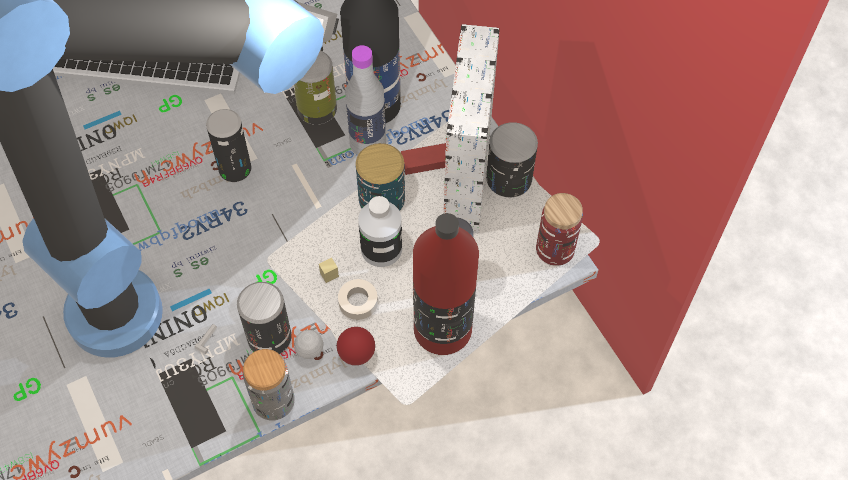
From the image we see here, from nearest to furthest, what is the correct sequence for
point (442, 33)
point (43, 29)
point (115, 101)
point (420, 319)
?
point (43, 29), point (420, 319), point (115, 101), point (442, 33)

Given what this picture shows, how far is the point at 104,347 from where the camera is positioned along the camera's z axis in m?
1.69

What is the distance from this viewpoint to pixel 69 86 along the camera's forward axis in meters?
1.96

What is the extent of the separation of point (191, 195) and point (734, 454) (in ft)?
4.23

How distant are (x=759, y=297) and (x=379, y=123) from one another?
46.89 inches

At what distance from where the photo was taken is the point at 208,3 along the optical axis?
131.1 centimetres

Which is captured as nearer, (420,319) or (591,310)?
(420,319)

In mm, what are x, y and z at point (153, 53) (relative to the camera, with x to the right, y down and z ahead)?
(-299, -206, 1283)

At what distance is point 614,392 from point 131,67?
1.23m

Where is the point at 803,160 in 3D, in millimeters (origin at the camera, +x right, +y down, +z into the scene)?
(918, -192, 2803)

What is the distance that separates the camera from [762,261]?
8.743 feet

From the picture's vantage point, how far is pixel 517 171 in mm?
1782

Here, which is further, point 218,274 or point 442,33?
point 442,33

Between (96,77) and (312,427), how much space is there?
89.9 centimetres

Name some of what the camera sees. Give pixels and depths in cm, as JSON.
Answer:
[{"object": "can", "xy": [511, 159], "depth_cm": 175.8}]

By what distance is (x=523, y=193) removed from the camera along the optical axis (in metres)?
1.85

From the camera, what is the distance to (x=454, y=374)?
99.36 inches

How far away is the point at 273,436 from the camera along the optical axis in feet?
5.50
